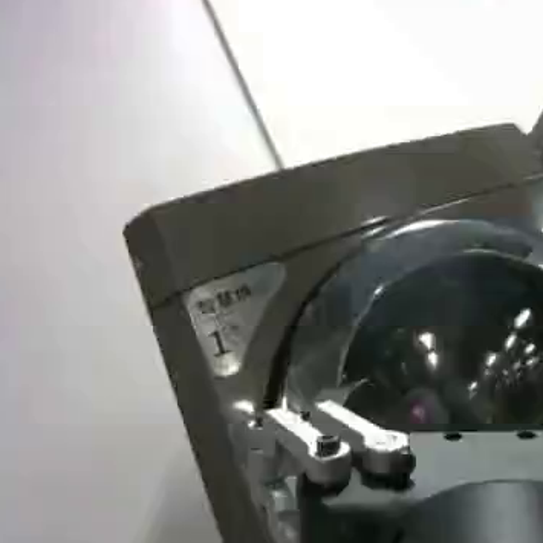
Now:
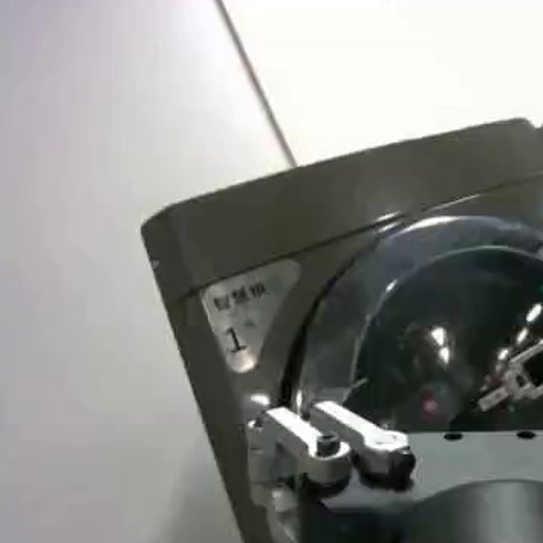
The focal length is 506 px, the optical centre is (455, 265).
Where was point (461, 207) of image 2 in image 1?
[448, 211]
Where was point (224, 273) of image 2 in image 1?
[208, 275]
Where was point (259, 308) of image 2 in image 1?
[244, 311]
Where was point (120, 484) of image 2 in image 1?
[98, 492]
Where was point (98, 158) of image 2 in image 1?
[81, 159]
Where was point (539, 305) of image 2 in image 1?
[527, 309]
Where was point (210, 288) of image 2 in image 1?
[194, 291]
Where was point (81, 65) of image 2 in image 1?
[65, 64]
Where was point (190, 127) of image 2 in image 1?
[176, 129]
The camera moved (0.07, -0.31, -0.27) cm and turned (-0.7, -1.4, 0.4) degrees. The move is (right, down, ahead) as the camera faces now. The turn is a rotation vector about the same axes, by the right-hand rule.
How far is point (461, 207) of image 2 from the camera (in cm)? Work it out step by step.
Match in image 1: (448, 211)
Lens distortion: small
Without the rotation = (448, 211) rotated by (0.7, 1.4, -0.4) degrees = (460, 205)
Disparity in y = 205 - 207 = -2 px, too small to triangulate
Estimated depth: about 81.3 cm
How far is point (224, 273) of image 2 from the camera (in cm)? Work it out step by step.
Match in image 1: (208, 275)
Lens distortion: small
Without the rotation = (208, 275) rotated by (0.7, 1.4, -0.4) degrees = (223, 270)
Disparity in y = 270 - 273 = -3 px, too small to triangulate
Estimated depth: about 64.7 cm
